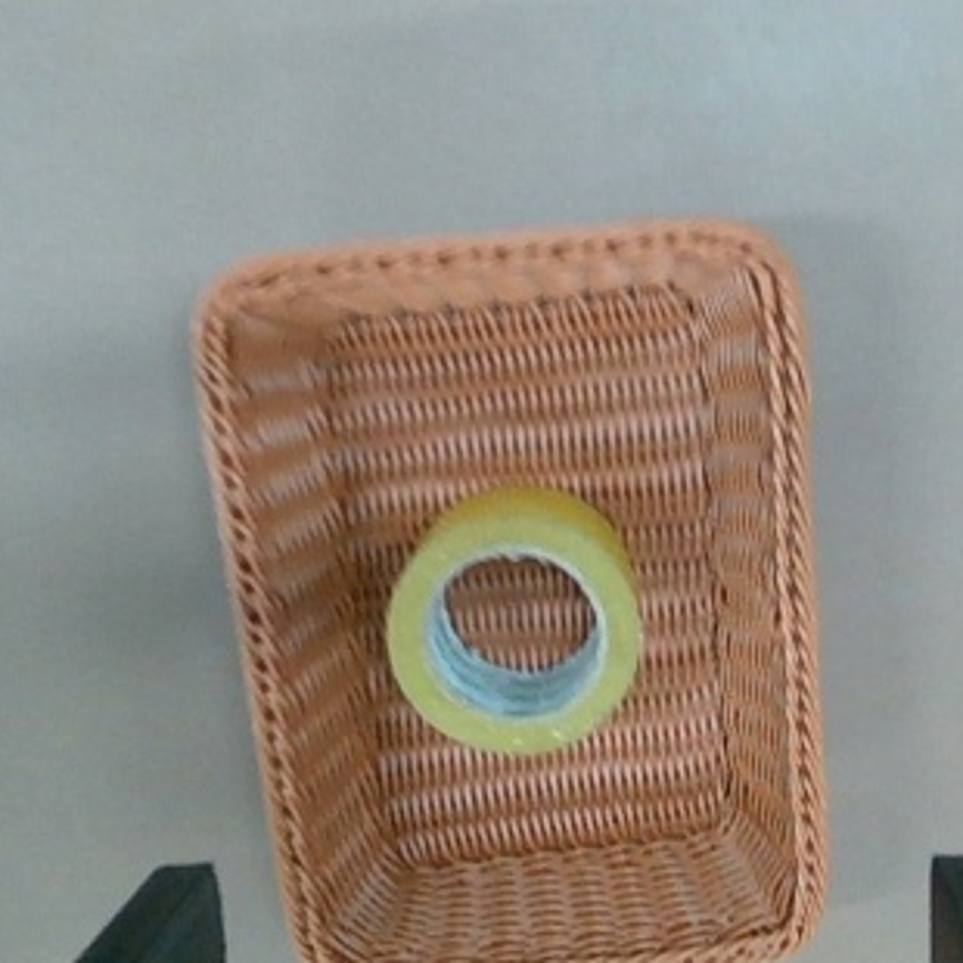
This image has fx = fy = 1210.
Operator: Does a 200 mm opening suffice to grasp the tape at (622,625) across its width?
Robot: Yes.
Operator: Distance between the tape at (622,625) and the basket at (554,886) please
Reply in plain English.
Robot: I'd say 149 mm.
Operator: At what distance from the camera does the tape at (622,625) appear? Reply in plain English.
Robot: 527 mm.
Operator: the depth at the basket at (554,886)? Reply in plain English.
Robot: I'd estimate 580 mm.
